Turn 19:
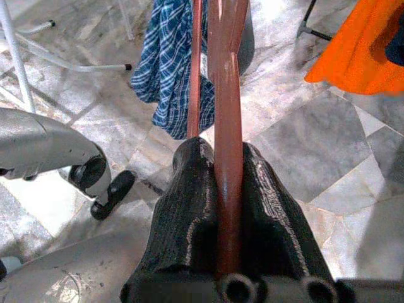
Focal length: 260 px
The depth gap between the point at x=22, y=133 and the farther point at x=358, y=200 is 19.6 inches.
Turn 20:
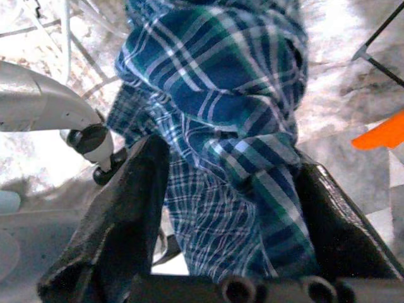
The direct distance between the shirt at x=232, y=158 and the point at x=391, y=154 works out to 40.5 inches.
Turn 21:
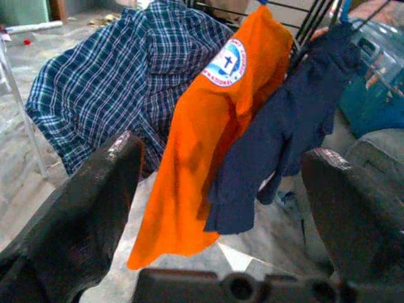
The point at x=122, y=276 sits 29.2 inches from the camera.
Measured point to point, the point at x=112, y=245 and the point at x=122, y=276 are 30.9 inches apart.
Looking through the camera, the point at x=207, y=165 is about 15.7 inches away.
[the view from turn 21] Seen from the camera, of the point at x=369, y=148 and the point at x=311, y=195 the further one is the point at x=369, y=148.
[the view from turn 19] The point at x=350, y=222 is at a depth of 32.1 inches.
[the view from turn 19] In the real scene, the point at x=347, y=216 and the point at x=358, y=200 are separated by 2.8 inches, point to point.
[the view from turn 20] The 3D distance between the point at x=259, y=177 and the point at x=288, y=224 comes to 0.5 inches.
